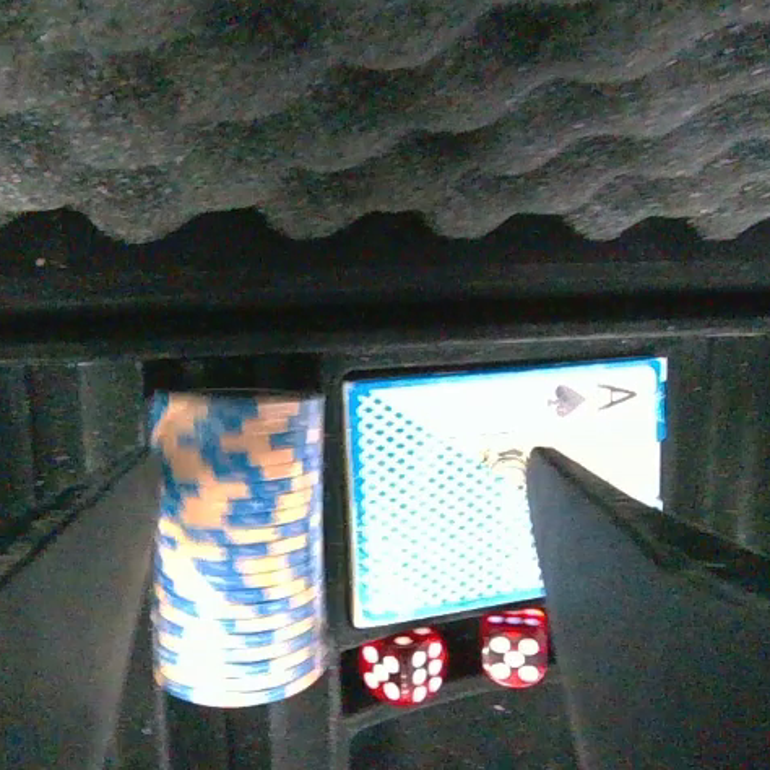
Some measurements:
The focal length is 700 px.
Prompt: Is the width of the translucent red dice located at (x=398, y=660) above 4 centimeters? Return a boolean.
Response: False

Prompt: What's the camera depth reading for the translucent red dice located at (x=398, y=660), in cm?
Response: 18.5 centimeters.

